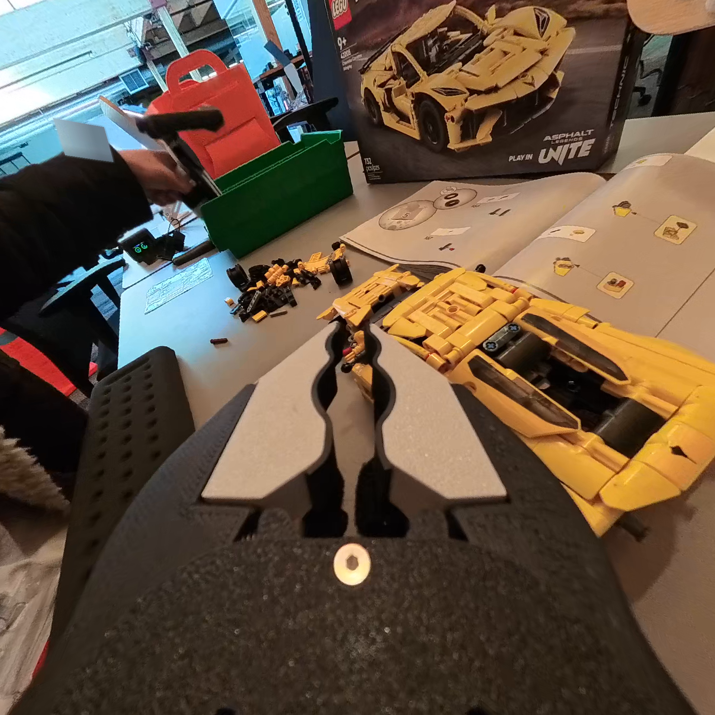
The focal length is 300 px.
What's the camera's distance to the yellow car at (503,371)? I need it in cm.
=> 14.2cm
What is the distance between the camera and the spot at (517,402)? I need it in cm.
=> 13.3cm
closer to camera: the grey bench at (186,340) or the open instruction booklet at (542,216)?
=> The open instruction booklet
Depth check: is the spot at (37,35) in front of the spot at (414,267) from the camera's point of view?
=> No
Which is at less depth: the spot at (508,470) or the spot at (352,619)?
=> The spot at (352,619)
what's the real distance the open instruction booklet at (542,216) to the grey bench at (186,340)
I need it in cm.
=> 44.4cm
